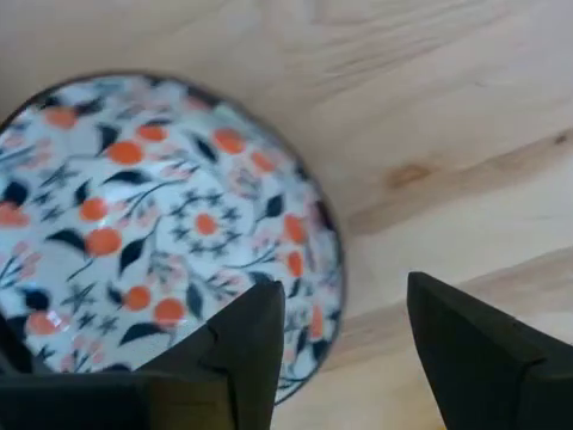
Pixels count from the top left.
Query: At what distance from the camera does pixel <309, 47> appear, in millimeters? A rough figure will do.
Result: 154
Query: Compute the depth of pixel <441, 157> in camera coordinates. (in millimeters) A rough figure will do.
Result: 159
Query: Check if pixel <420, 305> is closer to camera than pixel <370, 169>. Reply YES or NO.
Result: YES.
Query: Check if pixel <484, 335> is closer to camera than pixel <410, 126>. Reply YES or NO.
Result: YES.
